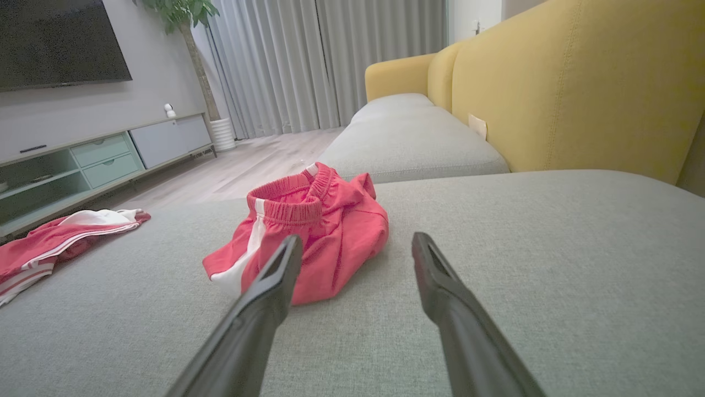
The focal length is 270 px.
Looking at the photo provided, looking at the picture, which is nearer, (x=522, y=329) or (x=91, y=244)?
(x=522, y=329)

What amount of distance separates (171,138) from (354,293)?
9.666ft

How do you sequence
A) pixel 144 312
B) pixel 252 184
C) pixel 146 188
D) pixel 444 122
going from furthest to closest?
1. pixel 146 188
2. pixel 252 184
3. pixel 444 122
4. pixel 144 312

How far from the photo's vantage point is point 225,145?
3.427m

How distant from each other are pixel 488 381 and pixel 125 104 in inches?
133.32

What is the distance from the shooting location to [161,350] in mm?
234

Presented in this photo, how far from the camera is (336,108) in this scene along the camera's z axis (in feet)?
12.575

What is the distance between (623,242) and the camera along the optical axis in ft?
0.852

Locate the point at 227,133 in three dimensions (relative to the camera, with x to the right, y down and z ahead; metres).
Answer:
(-1.592, -1.096, 3.418)

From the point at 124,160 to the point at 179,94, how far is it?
144.2 cm

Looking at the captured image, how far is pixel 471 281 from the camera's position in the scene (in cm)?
24.3

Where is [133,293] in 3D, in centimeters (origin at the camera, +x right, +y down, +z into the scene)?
(-25.4, 8.5, 30.6)

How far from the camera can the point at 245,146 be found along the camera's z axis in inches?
138.50

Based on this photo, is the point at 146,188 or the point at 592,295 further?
the point at 146,188

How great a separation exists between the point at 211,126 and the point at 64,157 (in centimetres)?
160.2

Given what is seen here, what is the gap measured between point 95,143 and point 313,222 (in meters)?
2.465

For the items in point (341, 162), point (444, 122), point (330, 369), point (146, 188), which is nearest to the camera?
point (330, 369)

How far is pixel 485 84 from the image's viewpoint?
0.914 metres

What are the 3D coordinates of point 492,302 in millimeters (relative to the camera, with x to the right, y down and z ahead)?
(115, 68, 221)

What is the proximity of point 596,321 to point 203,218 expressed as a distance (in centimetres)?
52.7

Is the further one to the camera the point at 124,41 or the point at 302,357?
the point at 124,41

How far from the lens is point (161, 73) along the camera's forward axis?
2828 mm

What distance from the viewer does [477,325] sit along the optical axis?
0.221 ft
